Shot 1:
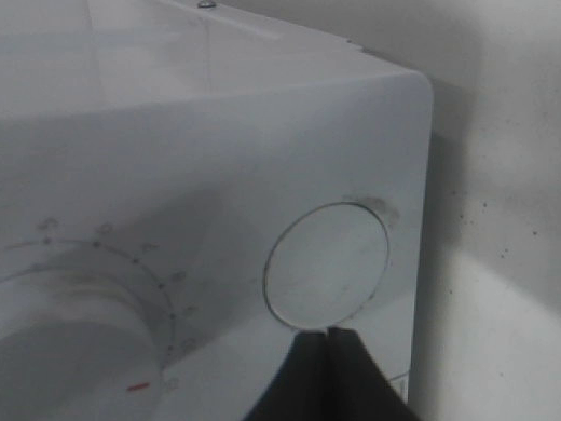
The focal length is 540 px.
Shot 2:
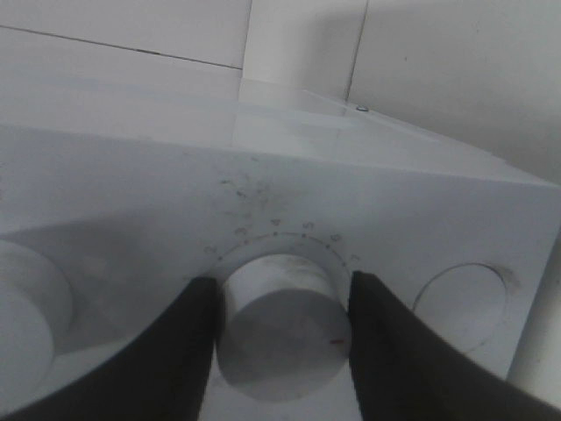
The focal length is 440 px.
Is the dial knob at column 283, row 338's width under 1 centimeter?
No.

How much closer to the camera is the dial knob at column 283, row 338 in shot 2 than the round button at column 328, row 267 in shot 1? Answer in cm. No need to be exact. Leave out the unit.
2

